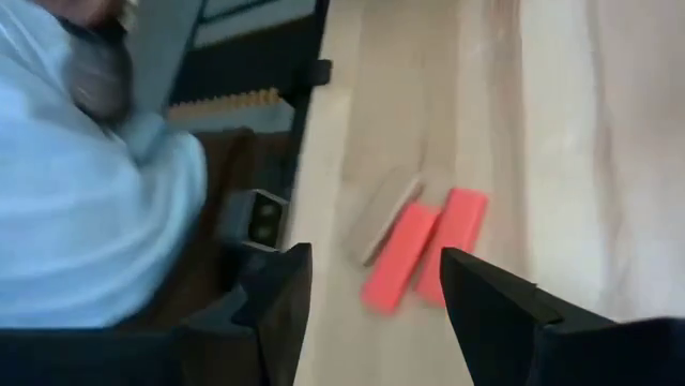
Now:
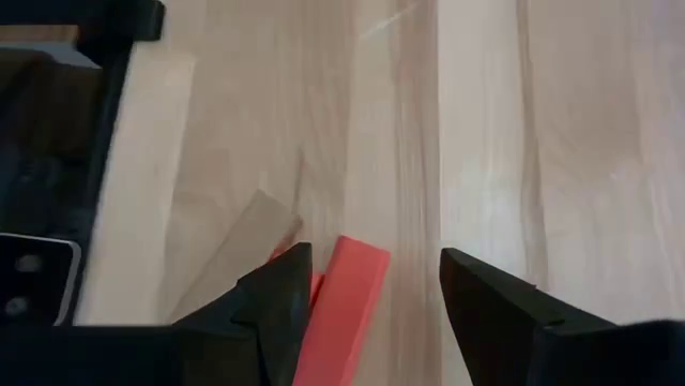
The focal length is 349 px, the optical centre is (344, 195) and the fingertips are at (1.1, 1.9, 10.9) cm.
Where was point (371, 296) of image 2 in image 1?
[475, 224]
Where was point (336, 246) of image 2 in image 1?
[449, 195]
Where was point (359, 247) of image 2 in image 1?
[465, 193]
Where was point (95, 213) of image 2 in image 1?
[293, 187]
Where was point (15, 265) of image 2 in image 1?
[261, 211]
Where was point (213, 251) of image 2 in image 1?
[365, 206]
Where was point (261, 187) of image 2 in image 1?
[396, 162]
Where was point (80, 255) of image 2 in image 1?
[286, 209]
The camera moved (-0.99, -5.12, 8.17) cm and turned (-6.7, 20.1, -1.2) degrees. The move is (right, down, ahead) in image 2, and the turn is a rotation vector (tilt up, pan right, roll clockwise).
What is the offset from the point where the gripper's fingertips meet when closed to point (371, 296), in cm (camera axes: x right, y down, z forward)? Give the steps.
In image 1: (475, 224)
Lens distortion: small
Corrected for the turn = (475, 224) rotated by (6.7, -20.1, 1.2) degrees = (346, 183)
Shift in y = 183 − 296 = -113 px
Pixels from centre = 183 − 195 = -12 px
Depth = (focal length × move down − pixels from centre × move ahead) ÷ shift = (349 × (-5.12) − (-12) × 8.17) ÷ (-113) = (-1786.88 − (-98.04)) ÷ (-113) = -1688.84 ÷ (-113) = 14.9 cm
Right of the camera = (x − centre x) × depth ÷ focal length = (371 − 344) × 14.9 ÷ 349 = 1.2 cm
Down from the camera = (y − centre y) × depth ÷ focal length = (296 − 195) × 14.9 ÷ 349 = 4.3 cm
Offset = (right, down, depth) − fingertips = (1.2, 4.3, 14.9) − (1.1, 1.9, 10.9) = (0.1, 2.4, 4.0) cm
Would the fingertips close on that exact spot? no
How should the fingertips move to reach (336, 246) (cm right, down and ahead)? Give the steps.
In image 1: (449, 195)
Lens distortion: small
Corrected for the turn = (449, 195) rotated by (6.7, -20.1, 1.2) degrees = (324, 155)
Shift in y = 155 − 246 = -91 px
Pixels from centre = 155 − 195 = -40 px
Depth = (focal length × move down − pixels from centre × move ahead) ÷ shift = (349 × (-5.12) − (-40) × 8.17) ÷ (-91) = (-1786.88 − (-326.8)) ÷ (-91) = -1460.08 ÷ (-91) = 16.0 cm
Right of the camera = (x − centre x) × depth ÷ focal length = (336 − 344) × 16.0 ÷ 349 = -0.4 cm
Down from the camera = (y − centre y) × depth ÷ focal length = (246 − 195) × 16.0 ÷ 349 = 2.3 cm
Offset = (right, down, depth) − fingertips = (-0.4, 2.3, 16.0) − (1.1, 1.9, 10.9) = (-1.5, 0.4, 5.1) cm
Would the fingertips close on that exact spot? no
